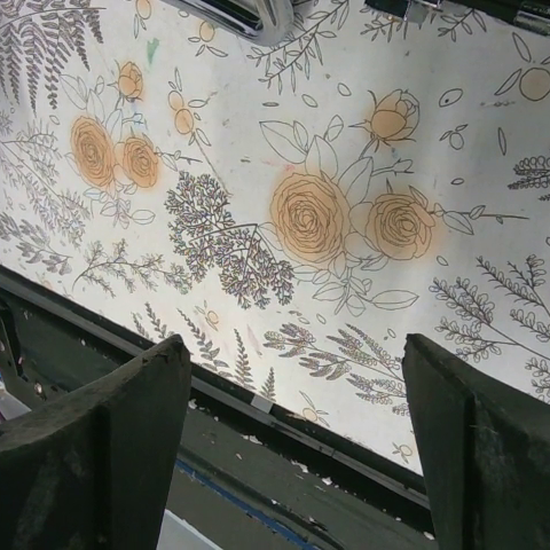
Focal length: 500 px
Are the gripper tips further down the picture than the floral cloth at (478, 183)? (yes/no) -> Yes.
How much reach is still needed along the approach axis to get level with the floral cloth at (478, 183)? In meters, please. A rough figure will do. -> About 0.05 m.
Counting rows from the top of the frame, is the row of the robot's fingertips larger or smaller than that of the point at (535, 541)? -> Smaller.
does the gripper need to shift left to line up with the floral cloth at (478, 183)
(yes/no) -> No.
